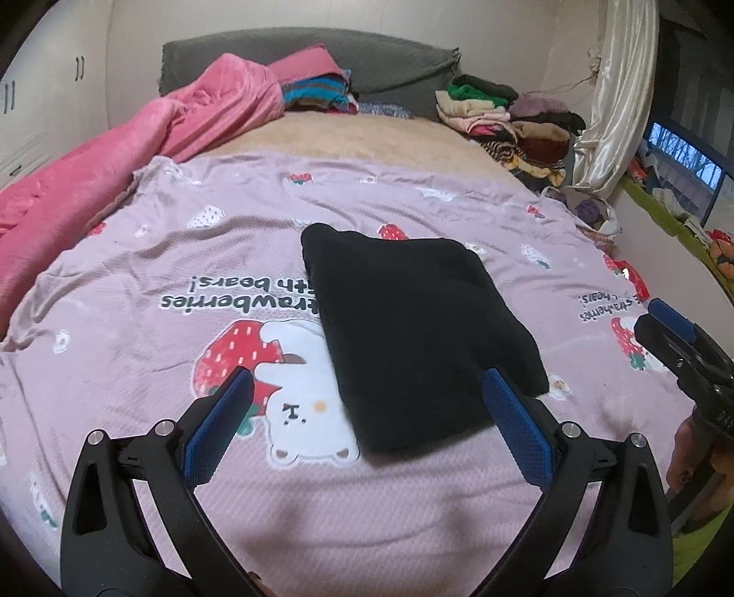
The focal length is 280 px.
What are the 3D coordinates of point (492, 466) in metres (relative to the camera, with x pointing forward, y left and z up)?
(0.186, -0.106, -0.145)

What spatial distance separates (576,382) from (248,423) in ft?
1.156

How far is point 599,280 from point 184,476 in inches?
26.98

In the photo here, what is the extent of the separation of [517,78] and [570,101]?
501 millimetres

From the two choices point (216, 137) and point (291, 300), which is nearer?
point (291, 300)

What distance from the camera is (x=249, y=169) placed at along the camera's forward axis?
533 millimetres

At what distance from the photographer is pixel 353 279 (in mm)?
263

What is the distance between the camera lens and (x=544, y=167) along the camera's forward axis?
146.0 centimetres

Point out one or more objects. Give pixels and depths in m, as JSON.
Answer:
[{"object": "strawberry-print bedspread", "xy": [184, 257], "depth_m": 0.307}, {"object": "folded black garment", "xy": [413, 335], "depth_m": 0.217}]

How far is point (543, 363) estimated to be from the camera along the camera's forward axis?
281mm

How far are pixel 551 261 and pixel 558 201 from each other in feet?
4.088

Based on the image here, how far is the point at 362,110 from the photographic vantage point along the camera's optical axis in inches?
58.71

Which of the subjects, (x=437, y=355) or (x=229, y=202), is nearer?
(x=437, y=355)

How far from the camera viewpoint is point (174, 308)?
0.262m

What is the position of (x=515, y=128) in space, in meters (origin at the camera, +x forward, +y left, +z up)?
(1.349, -0.922, 1.012)

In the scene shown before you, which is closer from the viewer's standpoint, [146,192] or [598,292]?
[598,292]

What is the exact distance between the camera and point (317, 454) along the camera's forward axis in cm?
18.8

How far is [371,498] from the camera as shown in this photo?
0.164 meters
